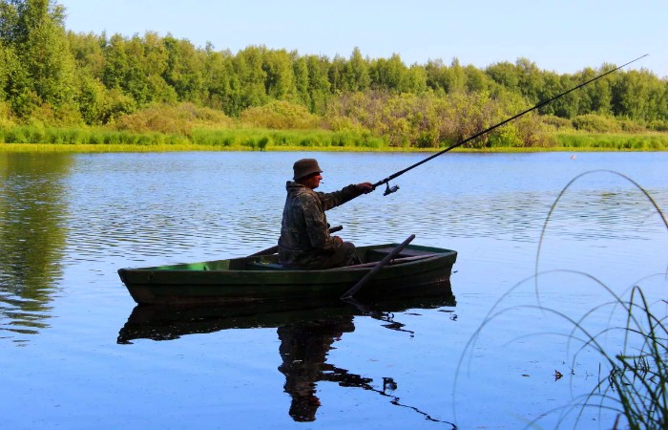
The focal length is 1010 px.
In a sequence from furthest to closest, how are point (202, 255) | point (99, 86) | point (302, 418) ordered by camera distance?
point (99, 86) > point (202, 255) > point (302, 418)

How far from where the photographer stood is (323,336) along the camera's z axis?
26.2ft

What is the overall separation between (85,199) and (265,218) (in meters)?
5.23

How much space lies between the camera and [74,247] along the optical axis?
13.2m

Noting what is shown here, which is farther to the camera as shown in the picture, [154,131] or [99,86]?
[99,86]

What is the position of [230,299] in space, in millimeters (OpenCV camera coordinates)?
(-936, 763, 9109)

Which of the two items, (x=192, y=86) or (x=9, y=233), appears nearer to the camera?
(x=9, y=233)

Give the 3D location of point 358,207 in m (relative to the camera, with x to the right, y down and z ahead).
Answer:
(0.48, -0.14, 19.92)

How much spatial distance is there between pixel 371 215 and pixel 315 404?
1228 centimetres

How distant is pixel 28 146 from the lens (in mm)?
40656

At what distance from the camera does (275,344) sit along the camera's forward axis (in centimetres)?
769

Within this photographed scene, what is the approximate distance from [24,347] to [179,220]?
9.48m

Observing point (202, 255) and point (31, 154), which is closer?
point (202, 255)

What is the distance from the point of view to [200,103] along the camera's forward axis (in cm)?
7038

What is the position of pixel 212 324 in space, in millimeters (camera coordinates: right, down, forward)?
(-1019, 915, 8445)

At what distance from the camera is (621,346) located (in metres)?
7.59

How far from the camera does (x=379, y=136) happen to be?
49.2 meters

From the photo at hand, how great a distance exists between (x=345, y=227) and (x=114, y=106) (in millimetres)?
40451

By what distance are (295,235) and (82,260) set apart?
3733 mm

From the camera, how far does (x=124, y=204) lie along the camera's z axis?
19547mm

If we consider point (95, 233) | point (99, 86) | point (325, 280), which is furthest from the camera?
point (99, 86)

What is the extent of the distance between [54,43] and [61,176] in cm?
2876

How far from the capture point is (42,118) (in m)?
48.9
